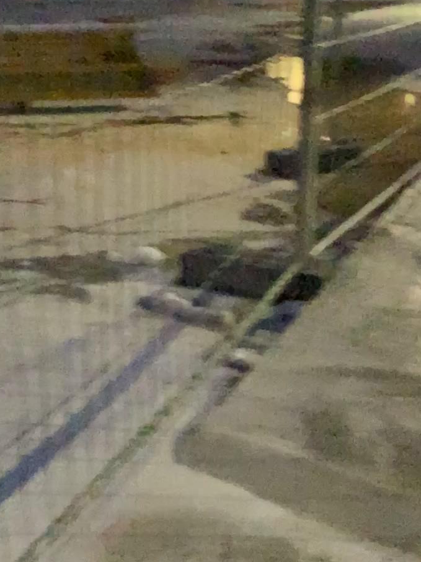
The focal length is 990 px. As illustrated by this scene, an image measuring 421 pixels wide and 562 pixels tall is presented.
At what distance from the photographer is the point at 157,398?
10.6 ft

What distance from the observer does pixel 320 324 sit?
380cm

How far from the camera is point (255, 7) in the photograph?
3.37 metres

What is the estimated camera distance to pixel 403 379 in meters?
3.32

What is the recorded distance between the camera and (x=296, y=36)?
391cm

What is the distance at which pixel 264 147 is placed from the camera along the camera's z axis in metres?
3.65

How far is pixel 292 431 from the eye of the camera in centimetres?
301

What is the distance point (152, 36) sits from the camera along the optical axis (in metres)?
2.58

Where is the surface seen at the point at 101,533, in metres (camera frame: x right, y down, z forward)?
(-0.28, 0.65, 2.50)

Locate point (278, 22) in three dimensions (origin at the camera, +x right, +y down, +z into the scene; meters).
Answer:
(0.24, -0.93, 3.62)

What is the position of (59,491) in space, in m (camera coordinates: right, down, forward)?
(-0.42, 0.58, 2.70)

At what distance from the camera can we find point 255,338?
145 inches
